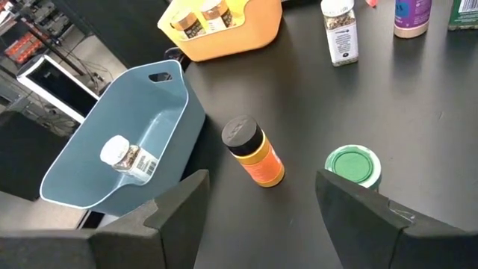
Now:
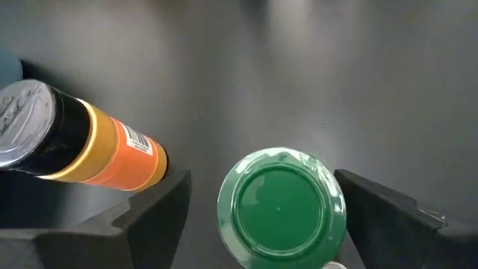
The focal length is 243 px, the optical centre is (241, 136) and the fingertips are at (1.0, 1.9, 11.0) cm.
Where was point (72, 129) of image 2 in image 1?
[255, 140]
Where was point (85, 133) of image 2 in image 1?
[260, 142]
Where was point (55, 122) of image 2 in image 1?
[255, 133]
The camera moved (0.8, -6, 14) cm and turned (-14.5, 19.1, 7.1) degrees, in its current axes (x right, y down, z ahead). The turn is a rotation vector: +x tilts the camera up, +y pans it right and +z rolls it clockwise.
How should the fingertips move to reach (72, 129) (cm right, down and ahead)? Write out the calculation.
Match in image 1: (255, 140)
Lens distortion: small
With the camera's turn undone = (255, 140) rotated by (14.5, -19.1, -7.1) degrees = (168, 79)
Shift in x = 168 - 72 = 96 px
Pixels from centre = 168 - 241 = -73 px
Depth = (focal length · move right - pixels from centre · move ahead) / shift = (243 · 0.8 - (-73) · 14) / 96 = (194.4 - (-1022)) / 96 = 1216.4 / 96 = 12.7 cm
Right of the camera = (x - centre x) · depth / focal length = (72 - 241) · 12.7 / 243 = -8.8 cm
Down from the camera = (y - centre y) · depth / focal length = (129 - 136) · 12.7 / 243 = -0.4 cm
Offset = (right, down, depth) - fingertips = (-8.8, -0.4, 12.7) - (1.0, 1.9, 11.0) = (-9.8, -2.3, 1.7) cm
Between the fingers? no
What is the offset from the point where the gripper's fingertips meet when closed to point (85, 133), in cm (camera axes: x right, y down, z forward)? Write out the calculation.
Match in image 1: (260, 142)
Lens distortion: small
With the camera's turn undone = (260, 142) rotated by (14.5, -19.1, -7.1) degrees = (173, 81)
Shift in x = 173 - 85 = 88 px
Pixels from centre = 173 - 241 = -68 px
Depth = (focal length · move right - pixels from centre · move ahead) / shift = (243 · 0.8 - (-68) · 14) / 88 = (194.4 - (-952)) / 88 = 1146.4 / 88 = 13.0 cm
Right of the camera = (x - centre x) · depth / focal length = (85 - 241) · 13.0 / 243 = -8.3 cm
Down from the camera = (y - centre y) · depth / focal length = (133 - 136) · 13.0 / 243 = -0.2 cm
Offset = (right, down, depth) - fingertips = (-8.3, -0.2, 13.0) - (1.0, 1.9, 11.0) = (-9.3, -2.1, 2.0) cm
Between the fingers? no
